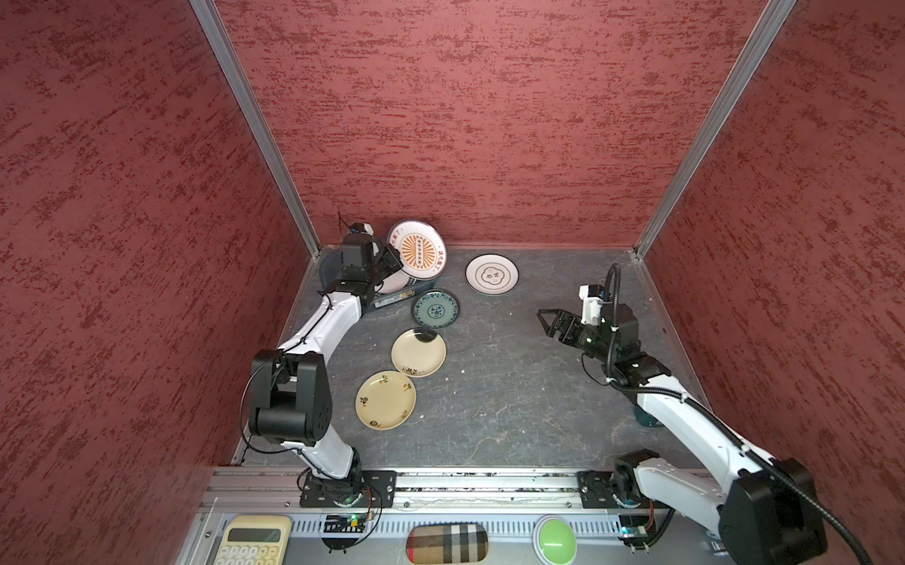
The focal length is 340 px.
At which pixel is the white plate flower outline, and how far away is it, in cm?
(487, 274), 116.4 cm
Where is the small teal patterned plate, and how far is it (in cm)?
(433, 308), 107.4 cm
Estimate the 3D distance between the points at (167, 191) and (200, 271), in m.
0.172
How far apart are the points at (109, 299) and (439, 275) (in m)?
0.643
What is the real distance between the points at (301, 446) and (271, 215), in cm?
74.4
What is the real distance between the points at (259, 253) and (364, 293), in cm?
47.8
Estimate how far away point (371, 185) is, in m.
1.080
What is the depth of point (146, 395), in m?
0.608
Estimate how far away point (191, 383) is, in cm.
70.5
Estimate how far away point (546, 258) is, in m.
1.224
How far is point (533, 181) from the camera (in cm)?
106.6
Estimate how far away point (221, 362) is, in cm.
79.1
